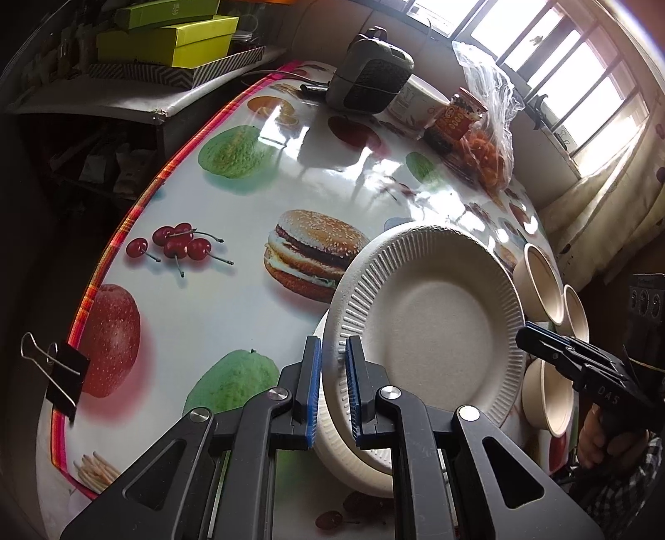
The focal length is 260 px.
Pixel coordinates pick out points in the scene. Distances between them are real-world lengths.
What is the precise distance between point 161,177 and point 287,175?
123 millimetres

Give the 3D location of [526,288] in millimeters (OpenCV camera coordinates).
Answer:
(256, 12, 264)

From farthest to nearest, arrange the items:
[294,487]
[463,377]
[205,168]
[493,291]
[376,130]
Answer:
[376,130]
[205,168]
[493,291]
[463,377]
[294,487]

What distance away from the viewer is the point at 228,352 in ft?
0.492

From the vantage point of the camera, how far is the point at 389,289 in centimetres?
15.1

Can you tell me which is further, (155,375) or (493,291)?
(493,291)

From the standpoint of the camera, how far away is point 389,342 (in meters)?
0.145

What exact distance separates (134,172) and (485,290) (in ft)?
2.068

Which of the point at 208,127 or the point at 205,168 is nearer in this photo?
the point at 205,168

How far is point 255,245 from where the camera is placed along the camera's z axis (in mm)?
189

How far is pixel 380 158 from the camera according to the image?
31.0 cm

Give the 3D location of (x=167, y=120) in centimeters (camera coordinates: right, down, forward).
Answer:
(-23.5, -22.8, 25.9)

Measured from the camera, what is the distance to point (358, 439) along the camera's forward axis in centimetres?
6.7

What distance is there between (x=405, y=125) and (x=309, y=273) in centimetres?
39.4

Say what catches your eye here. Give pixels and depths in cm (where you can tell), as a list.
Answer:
- single white paper plate (432,315): 16.0 cm
- black binder clip (62,374)
- table (233,199): 19.8 cm

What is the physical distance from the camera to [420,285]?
16.4cm

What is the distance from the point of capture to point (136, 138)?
38.9 cm

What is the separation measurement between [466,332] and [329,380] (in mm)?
110
